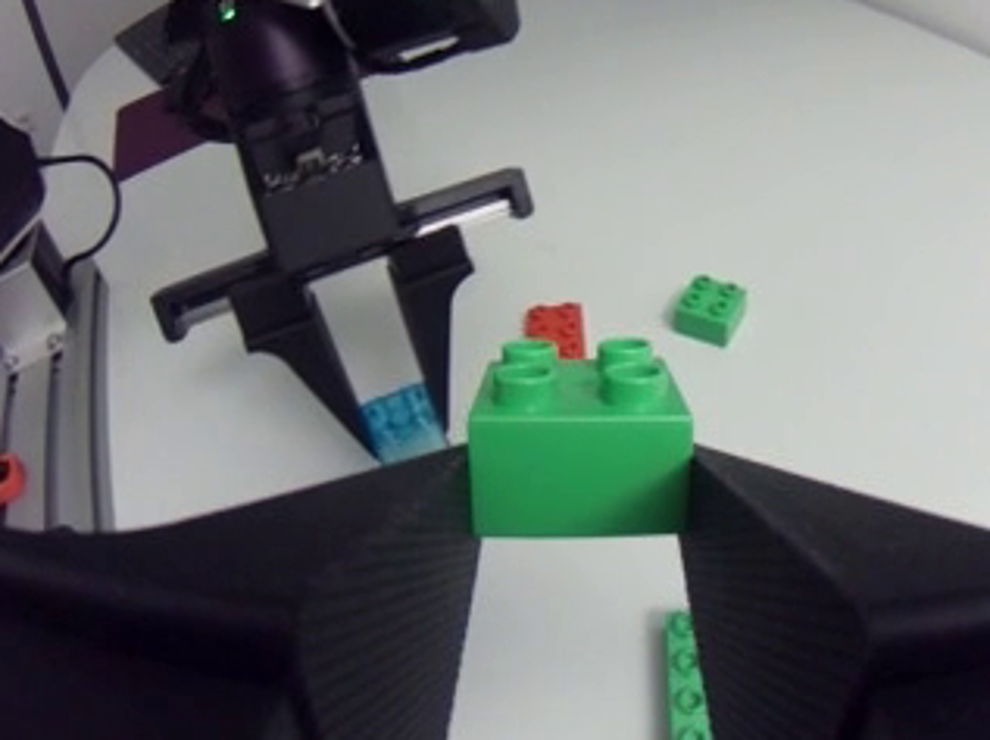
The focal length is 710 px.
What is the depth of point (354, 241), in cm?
25.1
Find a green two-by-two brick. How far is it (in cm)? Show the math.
Position in the image: (582, 441)
Opposite edges: (466, 438), (691, 438)
Span in the image = 691 − 466 = 225 px
Physical span ≈ 3.2 cm
Depth = focal length × physical span ÷ span in the image = 710 × 3.2 ÷ 225 = 10.1 cm
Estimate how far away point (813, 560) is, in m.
0.051
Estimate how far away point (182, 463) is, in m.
0.344
